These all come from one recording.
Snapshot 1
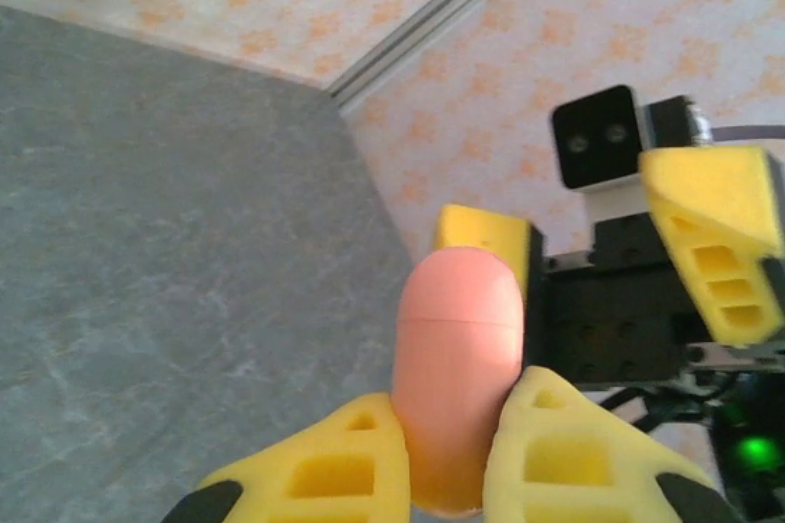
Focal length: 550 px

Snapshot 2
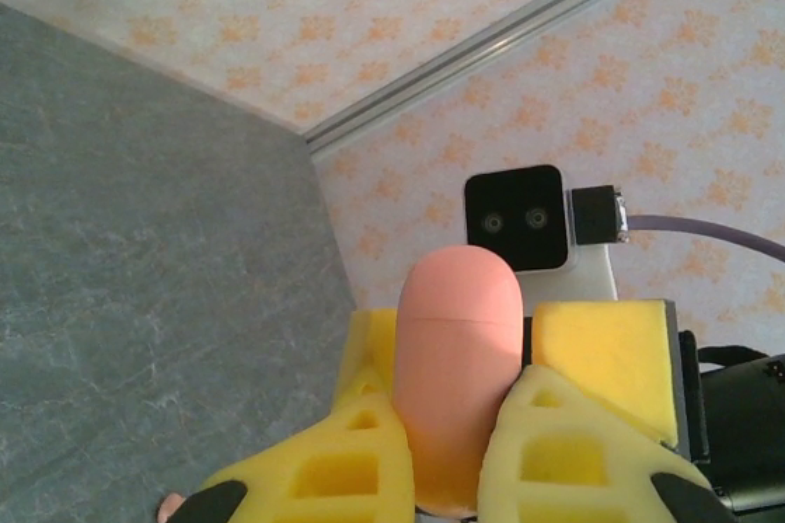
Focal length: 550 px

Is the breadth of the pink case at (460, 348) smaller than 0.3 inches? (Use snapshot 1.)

no

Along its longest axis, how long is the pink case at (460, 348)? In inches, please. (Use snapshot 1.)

1.6 inches

